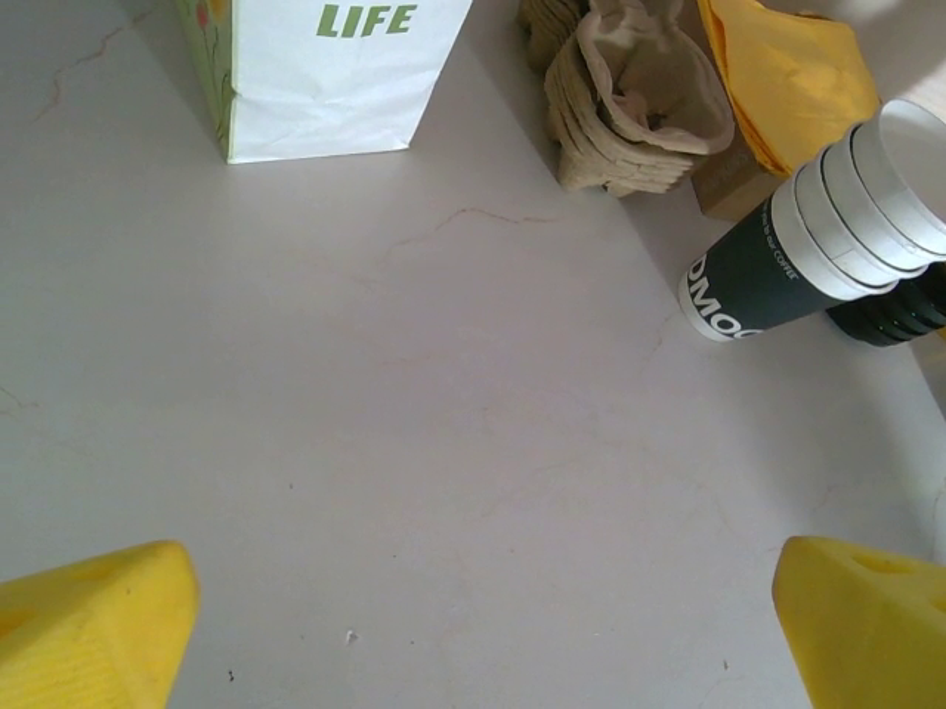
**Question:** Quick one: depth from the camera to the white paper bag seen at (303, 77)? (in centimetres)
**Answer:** ~27.2 centimetres

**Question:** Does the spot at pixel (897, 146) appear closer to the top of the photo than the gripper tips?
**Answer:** Yes

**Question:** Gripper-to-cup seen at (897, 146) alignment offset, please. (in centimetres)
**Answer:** Right 20.5 centimetres / up 4.1 centimetres

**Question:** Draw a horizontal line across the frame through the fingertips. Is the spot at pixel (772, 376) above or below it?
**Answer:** Above

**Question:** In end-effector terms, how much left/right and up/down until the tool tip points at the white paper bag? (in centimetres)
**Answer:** Left 8.3 centimetres / up 7.2 centimetres

